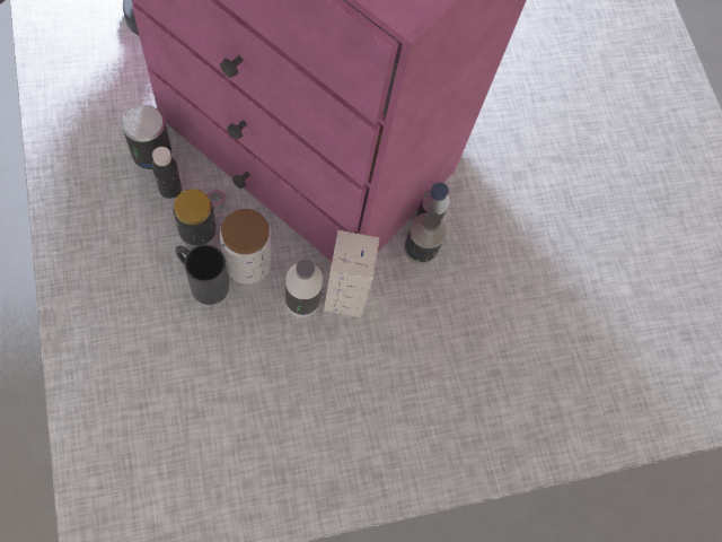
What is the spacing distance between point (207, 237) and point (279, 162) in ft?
0.772

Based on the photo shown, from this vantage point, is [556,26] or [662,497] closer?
[556,26]

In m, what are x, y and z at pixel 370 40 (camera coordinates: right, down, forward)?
(0.010, -0.250, 0.897)

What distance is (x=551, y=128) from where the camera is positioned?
65.18 inches

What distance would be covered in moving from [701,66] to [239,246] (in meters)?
1.075

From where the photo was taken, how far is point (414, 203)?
1.491 metres

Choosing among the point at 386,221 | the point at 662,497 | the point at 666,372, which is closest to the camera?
the point at 386,221

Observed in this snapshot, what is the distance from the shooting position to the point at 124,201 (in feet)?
4.953

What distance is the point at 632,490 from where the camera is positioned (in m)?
2.152

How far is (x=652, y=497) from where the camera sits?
2151 millimetres

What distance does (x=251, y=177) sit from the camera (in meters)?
1.462

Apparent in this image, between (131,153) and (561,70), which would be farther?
(561,70)

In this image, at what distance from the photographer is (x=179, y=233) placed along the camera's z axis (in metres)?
1.467

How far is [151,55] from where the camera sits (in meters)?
1.366

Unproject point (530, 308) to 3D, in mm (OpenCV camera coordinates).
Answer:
(309, 69, 1508)

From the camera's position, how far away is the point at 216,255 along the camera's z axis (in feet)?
4.608

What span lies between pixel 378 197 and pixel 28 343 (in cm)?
131.0

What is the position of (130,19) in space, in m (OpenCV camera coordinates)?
(-0.449, -0.489, 1.614)

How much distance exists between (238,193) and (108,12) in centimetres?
47.8

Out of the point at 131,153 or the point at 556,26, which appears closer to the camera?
the point at 131,153

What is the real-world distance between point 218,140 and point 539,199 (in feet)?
2.026

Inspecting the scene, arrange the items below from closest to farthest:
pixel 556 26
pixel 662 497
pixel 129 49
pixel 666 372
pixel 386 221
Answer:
1. pixel 386 221
2. pixel 666 372
3. pixel 129 49
4. pixel 556 26
5. pixel 662 497

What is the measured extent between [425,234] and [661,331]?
0.480 m
